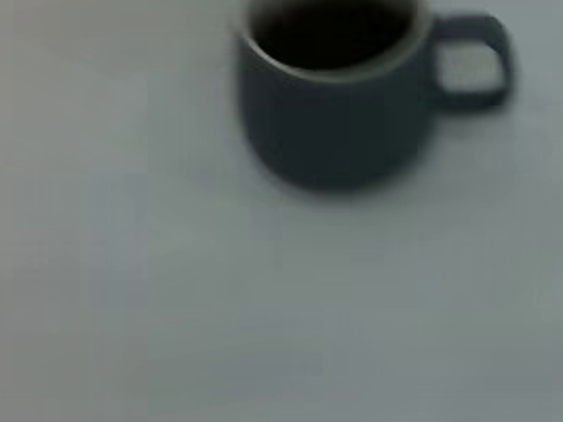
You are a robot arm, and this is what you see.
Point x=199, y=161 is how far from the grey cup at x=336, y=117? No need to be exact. 9 cm
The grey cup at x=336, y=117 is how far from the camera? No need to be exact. 55 cm
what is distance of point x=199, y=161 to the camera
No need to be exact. 61 cm
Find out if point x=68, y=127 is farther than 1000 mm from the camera No
